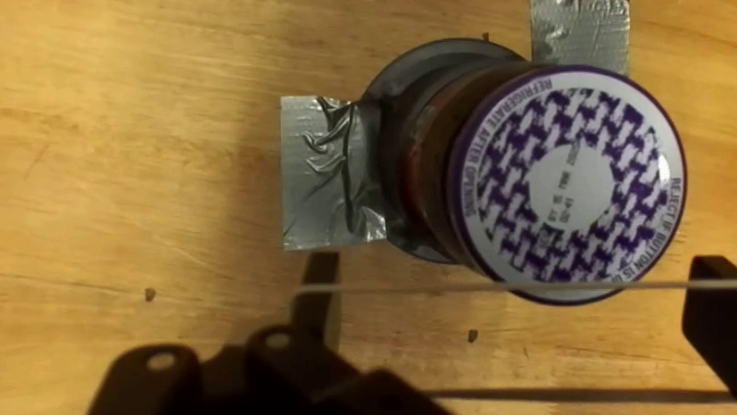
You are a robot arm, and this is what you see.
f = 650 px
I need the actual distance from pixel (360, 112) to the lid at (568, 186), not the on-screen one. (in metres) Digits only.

0.145

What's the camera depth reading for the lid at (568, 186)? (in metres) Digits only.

0.171

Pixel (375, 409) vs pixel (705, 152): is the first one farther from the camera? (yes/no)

no

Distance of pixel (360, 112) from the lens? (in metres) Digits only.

0.299

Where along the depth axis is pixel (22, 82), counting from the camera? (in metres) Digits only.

0.288

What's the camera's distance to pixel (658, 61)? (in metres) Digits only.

0.308

